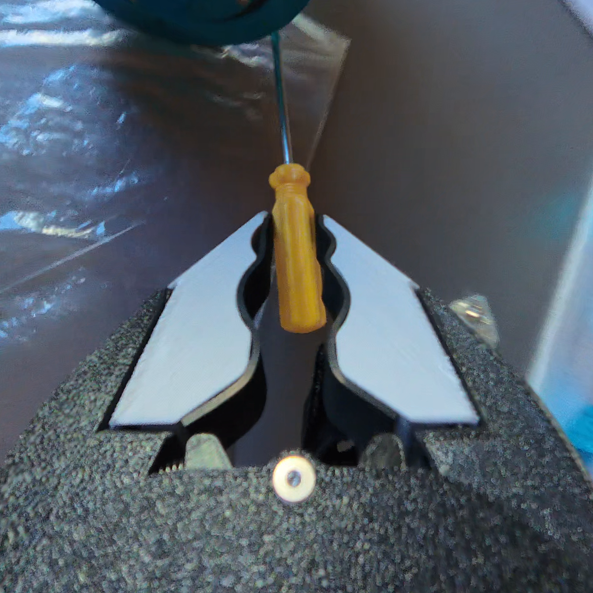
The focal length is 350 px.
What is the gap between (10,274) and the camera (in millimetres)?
150

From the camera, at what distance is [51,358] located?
15.6cm

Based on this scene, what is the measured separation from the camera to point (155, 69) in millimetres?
166

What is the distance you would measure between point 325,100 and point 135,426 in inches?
7.92

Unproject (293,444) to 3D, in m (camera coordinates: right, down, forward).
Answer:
(-0.002, 0.076, 0.199)

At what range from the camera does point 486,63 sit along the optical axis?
24.7cm

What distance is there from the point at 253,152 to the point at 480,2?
0.229 meters

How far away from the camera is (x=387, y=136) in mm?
218

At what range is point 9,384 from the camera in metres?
0.152

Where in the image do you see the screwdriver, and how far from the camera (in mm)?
[296, 269], 132 mm

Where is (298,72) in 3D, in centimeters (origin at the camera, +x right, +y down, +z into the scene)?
(0.1, -13.4, 19.4)

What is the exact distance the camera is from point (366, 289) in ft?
0.307

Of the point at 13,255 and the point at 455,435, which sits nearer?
the point at 455,435

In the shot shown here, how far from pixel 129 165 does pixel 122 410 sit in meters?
0.137

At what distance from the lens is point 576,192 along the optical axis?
0.285 metres

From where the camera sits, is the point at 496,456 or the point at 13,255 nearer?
the point at 496,456

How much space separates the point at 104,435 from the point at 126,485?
0.013 meters
